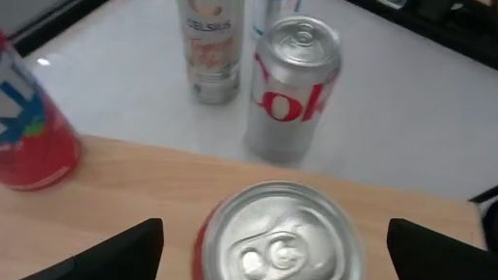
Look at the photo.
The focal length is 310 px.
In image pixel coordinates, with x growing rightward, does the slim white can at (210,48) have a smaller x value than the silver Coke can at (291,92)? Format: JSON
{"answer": "yes"}
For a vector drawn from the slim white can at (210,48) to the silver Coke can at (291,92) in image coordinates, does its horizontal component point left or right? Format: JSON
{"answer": "right"}
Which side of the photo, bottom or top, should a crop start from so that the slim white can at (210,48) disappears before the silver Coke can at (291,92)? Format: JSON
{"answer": "top"}
